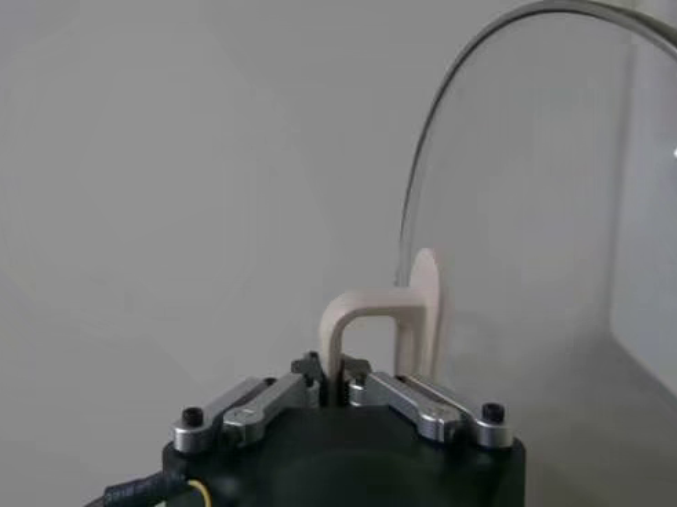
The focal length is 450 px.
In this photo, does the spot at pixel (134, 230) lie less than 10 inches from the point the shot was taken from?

No.

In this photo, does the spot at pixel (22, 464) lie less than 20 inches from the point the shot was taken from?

No.

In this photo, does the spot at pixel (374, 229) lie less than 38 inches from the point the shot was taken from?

Yes.

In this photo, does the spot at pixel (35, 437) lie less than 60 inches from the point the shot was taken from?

Yes.

